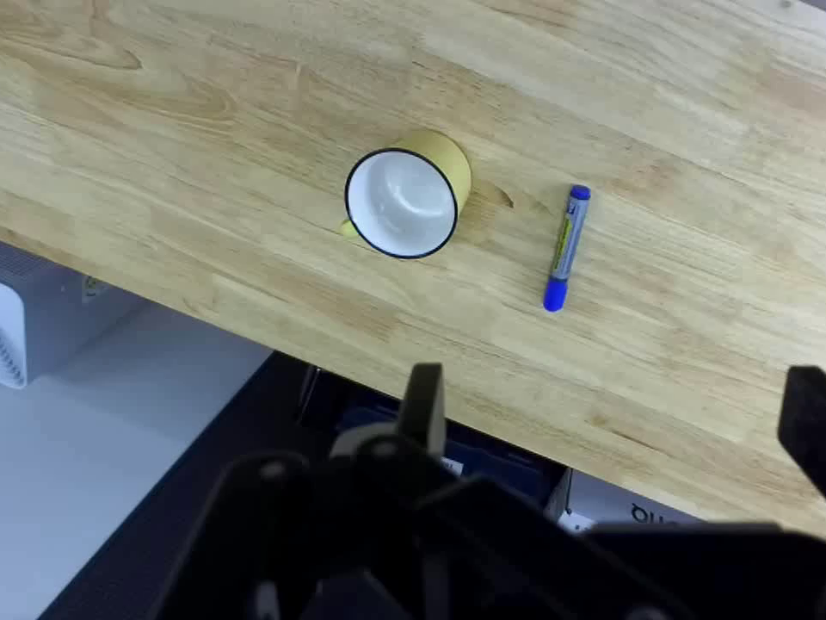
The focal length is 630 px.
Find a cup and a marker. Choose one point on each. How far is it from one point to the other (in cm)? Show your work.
Cup: at (409, 183), depth ≈ 59.6 cm
Marker: at (581, 192), depth ≈ 56.4 cm
Gap across the image ≈ 15.9 cm
Depth gap = 59.6 - 56.4 = 3.2 cm
Straight-line distance = √(gap across the image² + depth gap²) = √(15.9² + 3.2²) = 16.2 cm
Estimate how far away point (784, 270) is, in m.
0.579
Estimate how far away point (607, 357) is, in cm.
66.0
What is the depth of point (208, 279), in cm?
70.4
